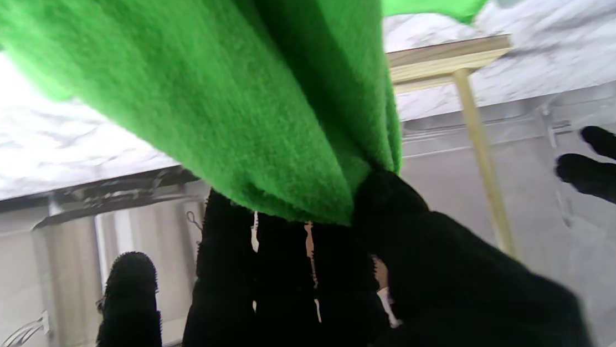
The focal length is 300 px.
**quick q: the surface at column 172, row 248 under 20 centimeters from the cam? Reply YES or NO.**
NO

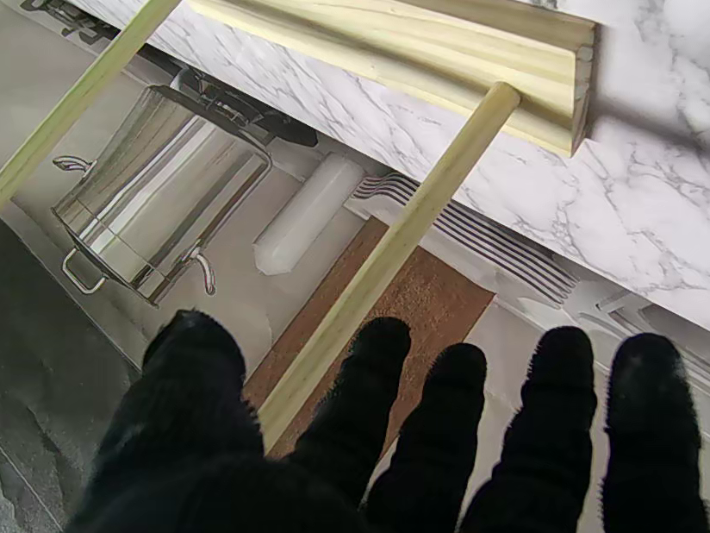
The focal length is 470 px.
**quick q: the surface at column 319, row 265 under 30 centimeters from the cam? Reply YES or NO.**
NO

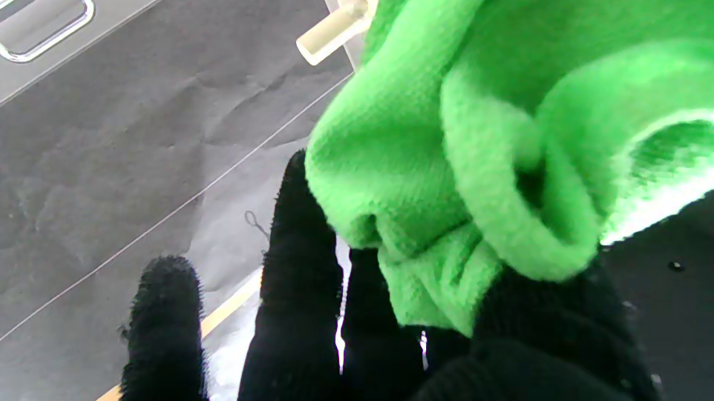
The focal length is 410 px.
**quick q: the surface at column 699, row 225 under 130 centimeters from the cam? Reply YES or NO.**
NO

